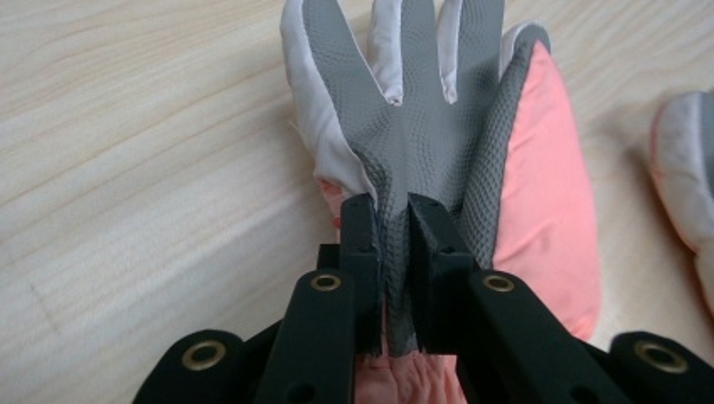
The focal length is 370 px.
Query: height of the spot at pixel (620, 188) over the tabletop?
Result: approx. 0mm
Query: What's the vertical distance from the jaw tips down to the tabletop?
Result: approx. 31mm
